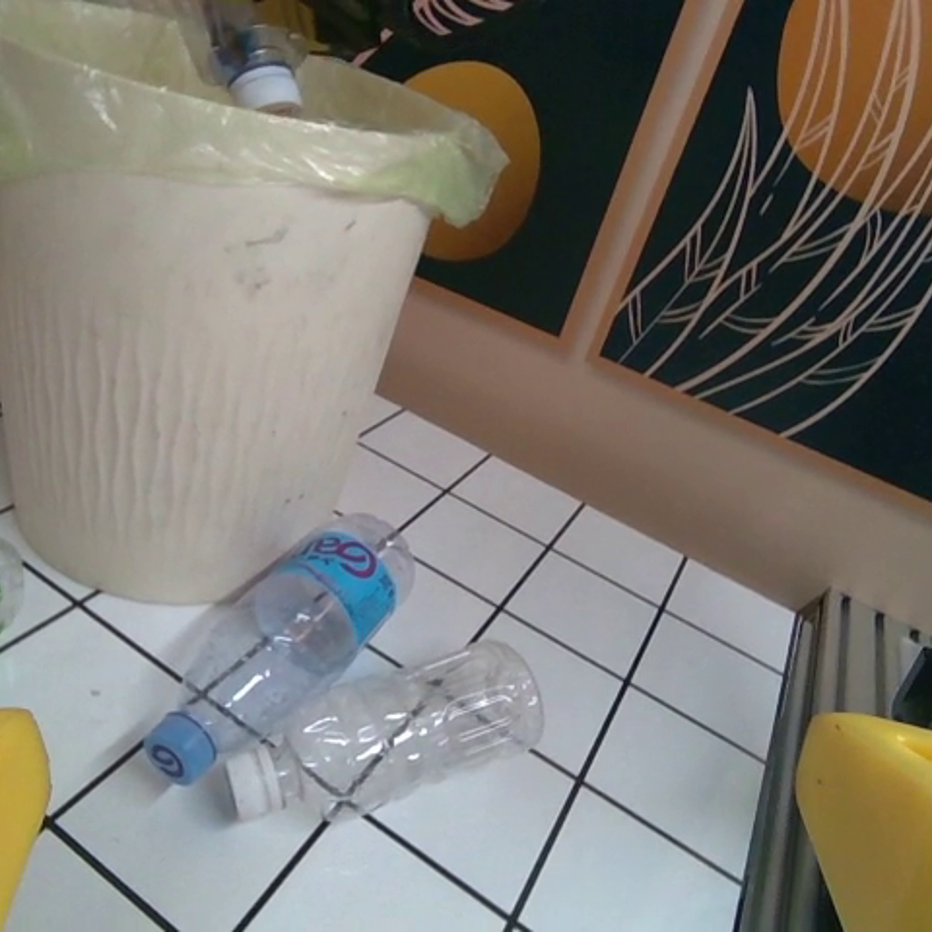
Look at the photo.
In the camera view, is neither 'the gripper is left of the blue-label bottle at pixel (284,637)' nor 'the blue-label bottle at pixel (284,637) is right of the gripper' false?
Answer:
no
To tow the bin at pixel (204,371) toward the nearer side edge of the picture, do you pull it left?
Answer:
yes
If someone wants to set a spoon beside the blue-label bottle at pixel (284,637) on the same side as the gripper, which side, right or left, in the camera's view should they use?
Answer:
right
